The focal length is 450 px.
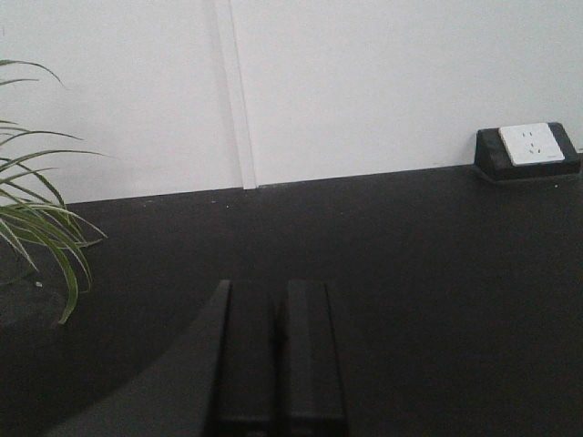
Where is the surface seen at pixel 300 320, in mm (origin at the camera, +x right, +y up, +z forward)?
(4, -26, 96)

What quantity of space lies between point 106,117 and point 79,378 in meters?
0.494

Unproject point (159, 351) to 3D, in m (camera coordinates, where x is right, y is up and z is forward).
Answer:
(-0.123, -0.155, 0.463)

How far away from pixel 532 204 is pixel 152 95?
2.053ft

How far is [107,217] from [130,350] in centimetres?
36.8

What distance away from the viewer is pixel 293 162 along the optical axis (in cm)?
83.3

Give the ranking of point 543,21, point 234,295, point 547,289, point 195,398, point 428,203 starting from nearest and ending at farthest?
point 195,398 → point 234,295 → point 547,289 → point 428,203 → point 543,21

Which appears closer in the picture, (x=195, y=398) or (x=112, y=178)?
(x=195, y=398)

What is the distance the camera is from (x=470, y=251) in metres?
0.562

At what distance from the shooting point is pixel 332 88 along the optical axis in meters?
0.792

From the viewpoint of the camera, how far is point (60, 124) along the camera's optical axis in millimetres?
805

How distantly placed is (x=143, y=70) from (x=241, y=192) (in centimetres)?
26.7

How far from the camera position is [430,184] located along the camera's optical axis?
2.533 feet

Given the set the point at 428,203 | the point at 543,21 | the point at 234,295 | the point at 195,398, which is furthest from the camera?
the point at 543,21

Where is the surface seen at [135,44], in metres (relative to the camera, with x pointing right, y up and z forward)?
(-0.243, 0.257, 0.764)

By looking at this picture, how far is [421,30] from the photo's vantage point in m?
0.764

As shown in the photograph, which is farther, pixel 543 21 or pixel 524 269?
pixel 543 21

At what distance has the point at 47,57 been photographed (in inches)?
30.31

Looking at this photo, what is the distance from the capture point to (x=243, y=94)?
792 millimetres

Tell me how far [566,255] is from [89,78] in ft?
2.469

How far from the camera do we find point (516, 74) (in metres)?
0.789

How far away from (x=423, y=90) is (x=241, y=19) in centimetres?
33.2

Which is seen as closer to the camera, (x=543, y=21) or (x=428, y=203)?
(x=428, y=203)
